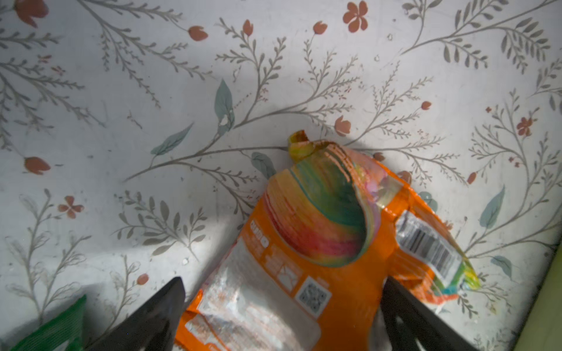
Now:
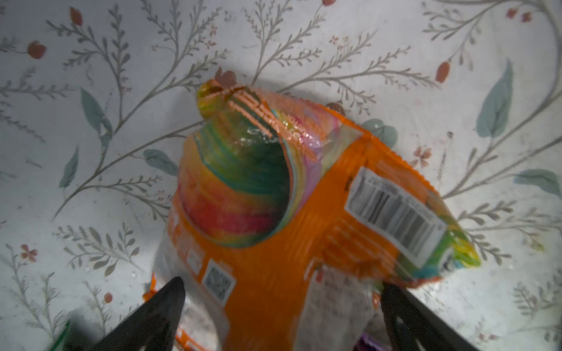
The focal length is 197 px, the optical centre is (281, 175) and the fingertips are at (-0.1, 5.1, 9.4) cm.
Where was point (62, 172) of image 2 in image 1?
[162, 141]
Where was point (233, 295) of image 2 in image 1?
[327, 307]
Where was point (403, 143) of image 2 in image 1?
[439, 214]
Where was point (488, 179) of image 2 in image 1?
[478, 255]
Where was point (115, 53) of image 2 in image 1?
[267, 68]
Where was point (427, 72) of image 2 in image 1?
[464, 174]
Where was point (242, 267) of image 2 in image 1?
[336, 283]
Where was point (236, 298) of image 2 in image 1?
[330, 309]
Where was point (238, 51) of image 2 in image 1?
[359, 111]
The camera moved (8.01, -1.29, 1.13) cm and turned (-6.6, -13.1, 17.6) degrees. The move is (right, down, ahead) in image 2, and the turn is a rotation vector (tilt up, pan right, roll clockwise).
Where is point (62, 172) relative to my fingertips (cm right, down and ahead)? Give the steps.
In image 1: (162, 141)
Lens distortion: small
With the camera's turn undone = (162, 141) rotated by (6.6, 13.1, -17.6) degrees = (208, 150)
Shift in x = 208 − 62 = 146 px
Pixels from centre = 208 − 281 = -73 px
Depth = (focal length × move right − pixels from centre × move ahead) / shift = (197 × 8.01 − (-73) × 1.13) / 146 = (1577.97 − (-82.49)) / 146 = 1660.46 / 146 = 11.4 cm
Right of the camera = (x − centre x) × depth / focal length = (62 − 281) × 11.4 / 197 = -12.7 cm
Down from the camera = (y − centre y) × depth / focal length = (172 − 175) × 11.4 / 197 = -0.2 cm
From the fingertips = (right, down, depth) − fingertips = (-12.7, -0.2, 11.4) − (-0.1, 5.1, 9.4) = (-12.6, -5.3, 2.0) cm
Between the fingers? no
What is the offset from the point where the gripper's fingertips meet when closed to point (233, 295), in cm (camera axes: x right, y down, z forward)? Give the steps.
In image 1: (327, 307)
Lens distortion: small
With the camera's turn undone = (327, 307) rotated by (6.6, 13.1, -17.6) degrees = (410, 261)
Shift in x = 410 − 233 = 177 px
Pixels from centre = 410 − 281 = 129 px
Depth = (focal length × move right − pixels from centre × move ahead) / shift = (197 × 8.01 − 129 × 1.13) / 177 = (1577.97 − 145.77) / 177 = 1432.2 / 177 = 8.1 cm
Right of the camera ≈ -2.0 cm
Down from the camera ≈ 4.6 cm
From the fingertips = (right, down, depth) − fingertips = (-2.0, 4.6, 8.1) − (-0.1, 5.1, 9.4) = (-1.9, -0.5, -1.3) cm
Between the fingers? maybe
